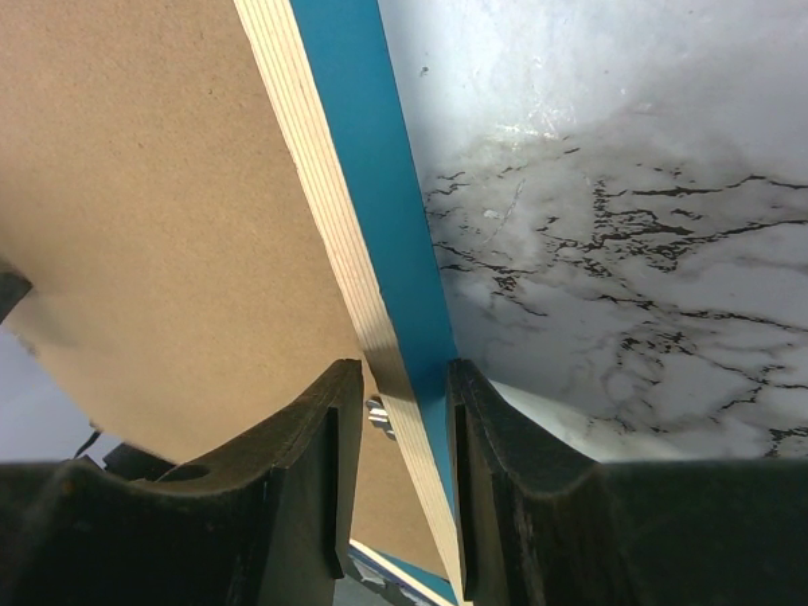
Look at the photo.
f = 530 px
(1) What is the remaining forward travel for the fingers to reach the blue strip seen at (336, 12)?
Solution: approx. 1.9 cm
